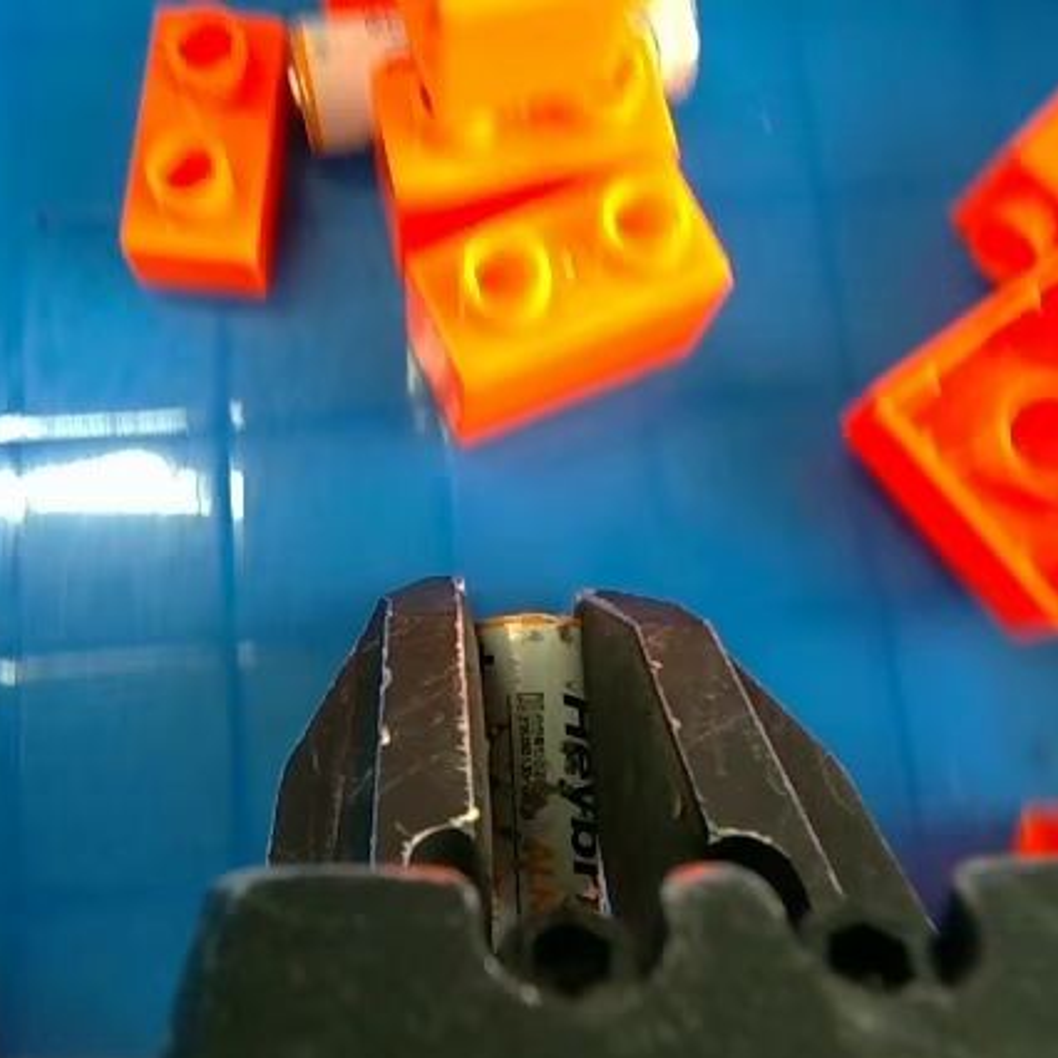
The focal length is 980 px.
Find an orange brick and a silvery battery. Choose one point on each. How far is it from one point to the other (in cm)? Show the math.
Orange brick: pixel (207, 142), depth ≈ 11.0 cm
Silvery battery: pixel (532, 684), depth ≈ 10.5 cm
Offset across the image ≈ 7.1 cm
Depth offset = 11.0 - 10.5 = 0.5 cm
Distance = √(offset across the image² + depth offset²) = √(7.1² + 0.5²) = 7.1 cm
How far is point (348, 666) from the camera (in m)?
0.10
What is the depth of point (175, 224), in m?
0.11
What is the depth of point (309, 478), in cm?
11.3
